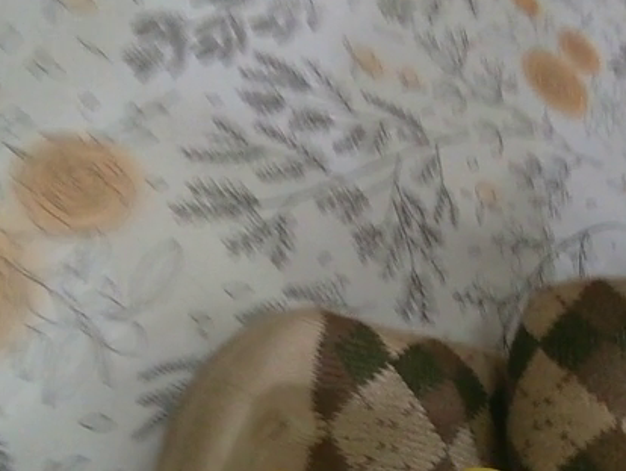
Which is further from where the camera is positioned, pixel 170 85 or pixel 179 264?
pixel 170 85

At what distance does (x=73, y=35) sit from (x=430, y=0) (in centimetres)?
15.6

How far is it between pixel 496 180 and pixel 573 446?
122 millimetres

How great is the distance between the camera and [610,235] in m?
0.24

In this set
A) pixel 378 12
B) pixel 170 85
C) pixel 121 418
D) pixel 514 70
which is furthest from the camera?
pixel 514 70

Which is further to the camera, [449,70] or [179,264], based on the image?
[449,70]

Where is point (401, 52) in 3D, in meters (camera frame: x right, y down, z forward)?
(0.036, -0.073, 0.239)

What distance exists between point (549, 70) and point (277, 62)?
14.6cm

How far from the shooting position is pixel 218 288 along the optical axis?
6.16 inches

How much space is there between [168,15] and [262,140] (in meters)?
0.05

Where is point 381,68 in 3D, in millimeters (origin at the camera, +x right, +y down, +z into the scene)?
(27, -63, 229)

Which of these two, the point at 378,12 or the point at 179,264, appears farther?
the point at 378,12

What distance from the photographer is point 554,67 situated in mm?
284

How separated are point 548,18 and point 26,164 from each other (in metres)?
0.26

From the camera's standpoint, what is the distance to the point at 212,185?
0.17m

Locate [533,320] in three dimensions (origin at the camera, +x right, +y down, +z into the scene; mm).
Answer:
(58, 22, 150)

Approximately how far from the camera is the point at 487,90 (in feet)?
0.82

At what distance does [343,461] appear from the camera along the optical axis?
0.13 metres

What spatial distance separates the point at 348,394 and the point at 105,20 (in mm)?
133

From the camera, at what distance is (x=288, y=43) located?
214 millimetres

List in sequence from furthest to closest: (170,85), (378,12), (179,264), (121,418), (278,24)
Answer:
(378,12), (278,24), (170,85), (179,264), (121,418)

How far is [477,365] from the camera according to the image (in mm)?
158

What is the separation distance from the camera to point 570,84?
0.28 m
